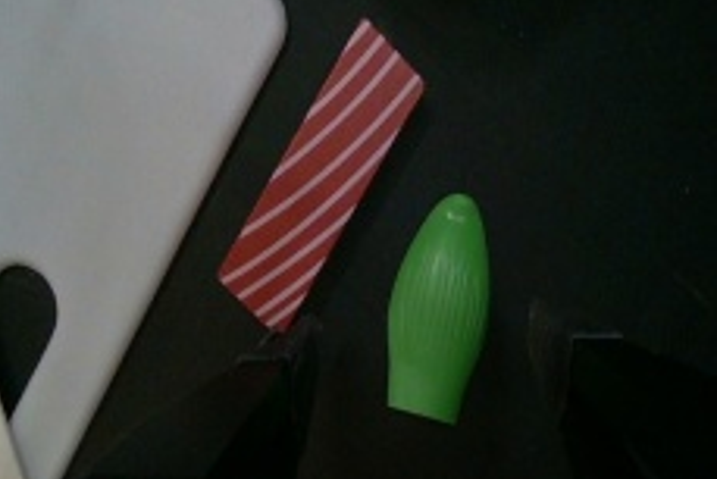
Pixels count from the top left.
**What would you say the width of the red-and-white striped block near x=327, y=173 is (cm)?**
About 2.5 cm.

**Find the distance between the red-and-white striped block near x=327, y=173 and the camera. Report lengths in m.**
I'd say 0.158 m.

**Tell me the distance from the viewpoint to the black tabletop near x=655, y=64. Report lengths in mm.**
I'd say 169 mm.

